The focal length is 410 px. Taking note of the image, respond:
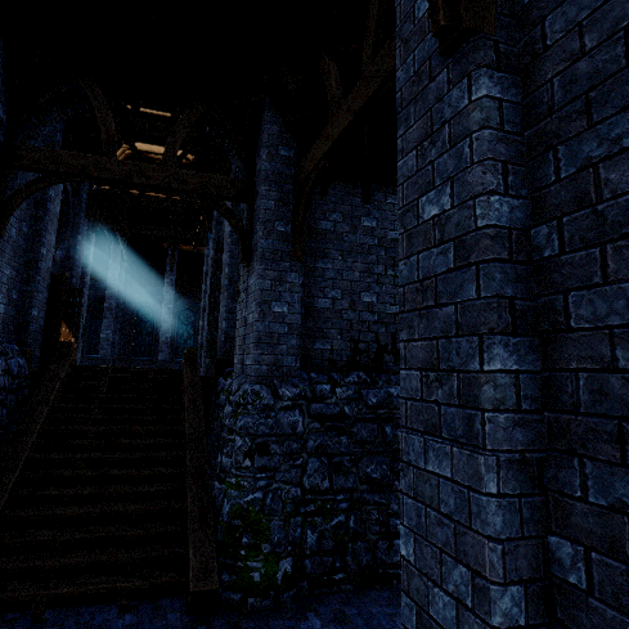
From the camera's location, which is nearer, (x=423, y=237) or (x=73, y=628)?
(x=423, y=237)

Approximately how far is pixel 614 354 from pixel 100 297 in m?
30.6

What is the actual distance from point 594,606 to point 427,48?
3163mm

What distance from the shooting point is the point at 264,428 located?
6.61 m

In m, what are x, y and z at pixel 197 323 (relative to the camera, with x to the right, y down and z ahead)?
(-8.84, 0.61, 30.11)

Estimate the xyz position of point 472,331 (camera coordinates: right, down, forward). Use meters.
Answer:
(0.81, 0.08, 2.24)

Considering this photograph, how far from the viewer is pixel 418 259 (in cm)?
272

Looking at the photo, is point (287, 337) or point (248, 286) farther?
point (248, 286)

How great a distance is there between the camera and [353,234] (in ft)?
27.1

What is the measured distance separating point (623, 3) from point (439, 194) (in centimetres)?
111

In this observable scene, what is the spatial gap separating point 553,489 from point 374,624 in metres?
5.08

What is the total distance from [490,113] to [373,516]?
258 inches

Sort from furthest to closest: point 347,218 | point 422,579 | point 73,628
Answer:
point 347,218 → point 73,628 → point 422,579

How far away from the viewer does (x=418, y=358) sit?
8.74 feet

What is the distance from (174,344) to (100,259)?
7.99 m

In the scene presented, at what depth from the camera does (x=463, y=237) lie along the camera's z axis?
2.34 m

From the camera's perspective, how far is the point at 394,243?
8.59 m

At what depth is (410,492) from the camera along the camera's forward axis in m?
2.64

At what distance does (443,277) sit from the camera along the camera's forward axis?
249 cm

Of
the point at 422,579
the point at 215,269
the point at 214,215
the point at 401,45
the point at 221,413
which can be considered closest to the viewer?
the point at 422,579

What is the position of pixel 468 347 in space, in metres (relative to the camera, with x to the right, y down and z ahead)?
(0.80, 0.17, 2.26)

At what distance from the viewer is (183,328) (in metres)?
30.1

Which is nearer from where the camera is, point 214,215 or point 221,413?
point 221,413
